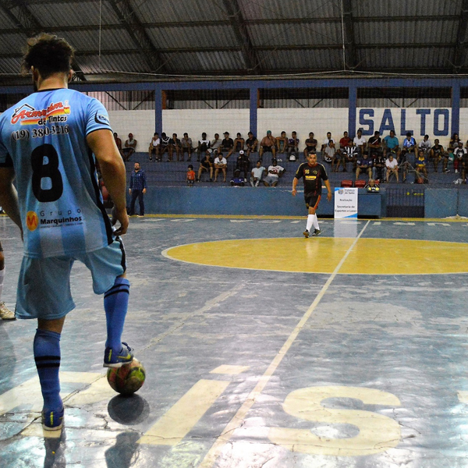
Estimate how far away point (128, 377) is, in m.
3.94
